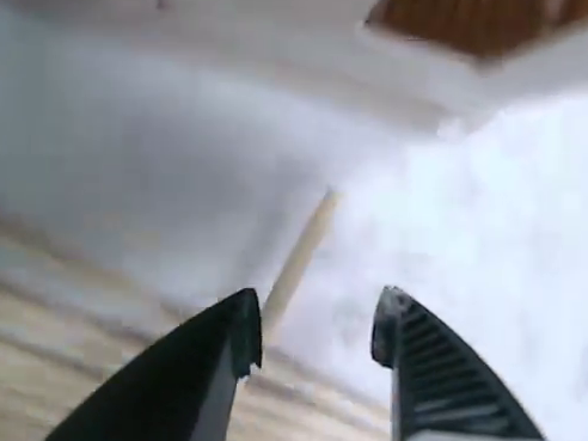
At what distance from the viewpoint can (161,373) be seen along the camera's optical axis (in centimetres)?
9.9

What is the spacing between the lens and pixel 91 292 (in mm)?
147

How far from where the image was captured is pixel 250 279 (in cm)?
14.9

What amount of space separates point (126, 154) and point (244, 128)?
3.2cm

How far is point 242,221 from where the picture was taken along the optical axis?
0.146m

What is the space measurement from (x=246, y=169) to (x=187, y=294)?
0.038m

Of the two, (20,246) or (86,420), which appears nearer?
(86,420)

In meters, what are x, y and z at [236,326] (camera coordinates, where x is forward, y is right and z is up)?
(0.115, -0.012, -0.023)

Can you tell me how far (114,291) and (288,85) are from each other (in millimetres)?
72

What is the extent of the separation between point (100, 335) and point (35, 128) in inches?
2.26

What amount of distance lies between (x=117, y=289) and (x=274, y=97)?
67 mm

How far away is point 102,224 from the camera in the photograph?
0.476 ft

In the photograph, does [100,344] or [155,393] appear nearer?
[155,393]

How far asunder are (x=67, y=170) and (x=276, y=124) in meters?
0.056

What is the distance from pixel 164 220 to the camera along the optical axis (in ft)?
0.478

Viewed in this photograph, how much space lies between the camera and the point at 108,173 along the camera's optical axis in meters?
0.143

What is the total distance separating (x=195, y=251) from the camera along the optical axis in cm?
14.7

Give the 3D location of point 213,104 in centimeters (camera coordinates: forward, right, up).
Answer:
(14.2, -2.1, 3.1)

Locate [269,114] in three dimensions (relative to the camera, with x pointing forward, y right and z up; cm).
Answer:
(14.3, -0.6, 2.8)

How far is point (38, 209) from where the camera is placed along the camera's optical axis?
14.4cm

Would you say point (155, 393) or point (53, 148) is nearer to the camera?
point (155, 393)
